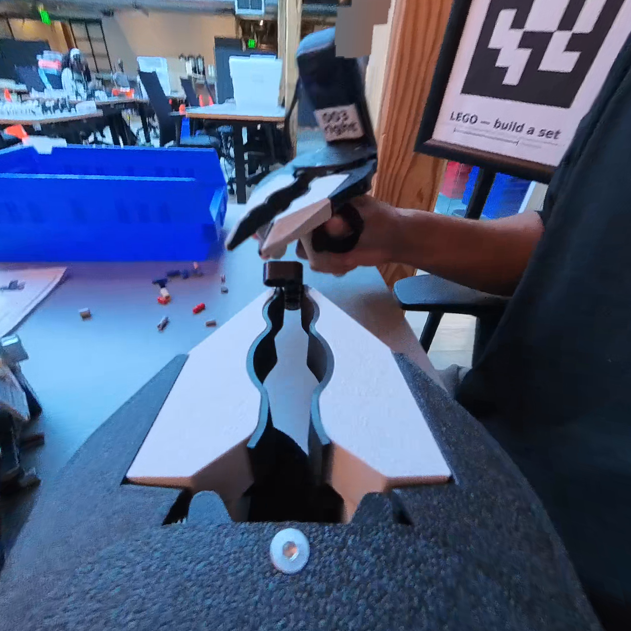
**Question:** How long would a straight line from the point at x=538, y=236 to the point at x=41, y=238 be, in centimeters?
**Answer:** 55.6 cm

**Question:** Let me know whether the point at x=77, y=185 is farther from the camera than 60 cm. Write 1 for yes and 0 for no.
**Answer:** 0

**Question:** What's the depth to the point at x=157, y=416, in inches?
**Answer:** 2.9 in

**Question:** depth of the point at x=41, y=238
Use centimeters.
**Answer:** 36.5 cm

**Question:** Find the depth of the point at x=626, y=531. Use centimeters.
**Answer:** 18.7 cm

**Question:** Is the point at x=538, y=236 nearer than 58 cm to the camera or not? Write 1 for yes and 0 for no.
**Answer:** 1

